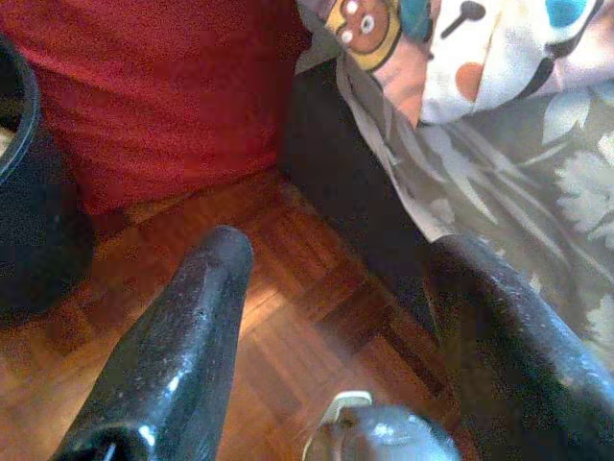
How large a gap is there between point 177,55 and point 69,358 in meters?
0.413

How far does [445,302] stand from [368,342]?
0.516 m

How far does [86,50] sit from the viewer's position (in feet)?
1.272

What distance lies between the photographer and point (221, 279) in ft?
0.242

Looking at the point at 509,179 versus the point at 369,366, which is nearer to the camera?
the point at 509,179

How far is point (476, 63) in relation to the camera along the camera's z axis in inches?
10.88

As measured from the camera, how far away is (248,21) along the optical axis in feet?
1.553

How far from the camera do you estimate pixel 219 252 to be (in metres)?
0.083

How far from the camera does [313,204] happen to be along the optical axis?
0.666m

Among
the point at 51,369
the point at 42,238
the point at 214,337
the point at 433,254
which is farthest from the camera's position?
the point at 51,369

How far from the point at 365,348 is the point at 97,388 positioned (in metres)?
0.553

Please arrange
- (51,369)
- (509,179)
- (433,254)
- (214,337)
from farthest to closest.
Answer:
(51,369)
(509,179)
(433,254)
(214,337)

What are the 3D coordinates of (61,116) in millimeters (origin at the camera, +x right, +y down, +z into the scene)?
(-276, -128, 433)

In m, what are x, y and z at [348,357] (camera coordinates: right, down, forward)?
(0.060, 0.186, 0.570)

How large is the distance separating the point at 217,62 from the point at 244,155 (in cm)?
17.1

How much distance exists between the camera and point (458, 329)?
0.274 feet

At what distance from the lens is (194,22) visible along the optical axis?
16.78 inches

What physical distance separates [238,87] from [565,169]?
0.403 metres

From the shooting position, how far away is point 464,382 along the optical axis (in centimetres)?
7.9

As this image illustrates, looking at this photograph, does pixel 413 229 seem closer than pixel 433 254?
No

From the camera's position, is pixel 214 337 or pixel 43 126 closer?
pixel 214 337

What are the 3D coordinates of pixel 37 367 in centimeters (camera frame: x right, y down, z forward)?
(-35.2, 17.8, 50.4)

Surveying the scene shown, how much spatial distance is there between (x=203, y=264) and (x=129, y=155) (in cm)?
49.5
